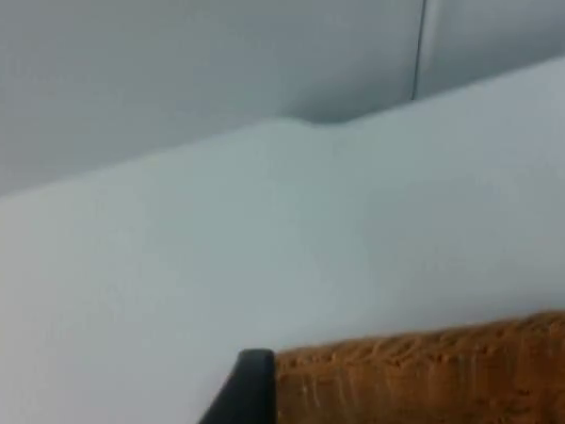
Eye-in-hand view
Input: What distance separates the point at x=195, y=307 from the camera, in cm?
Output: 46.9 cm
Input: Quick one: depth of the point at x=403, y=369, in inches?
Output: 14.7 in
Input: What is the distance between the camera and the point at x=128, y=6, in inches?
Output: 17.5 in
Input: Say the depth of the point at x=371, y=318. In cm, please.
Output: 45.2 cm
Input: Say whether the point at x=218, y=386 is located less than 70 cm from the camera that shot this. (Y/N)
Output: Y
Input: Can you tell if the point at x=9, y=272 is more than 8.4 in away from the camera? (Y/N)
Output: Y
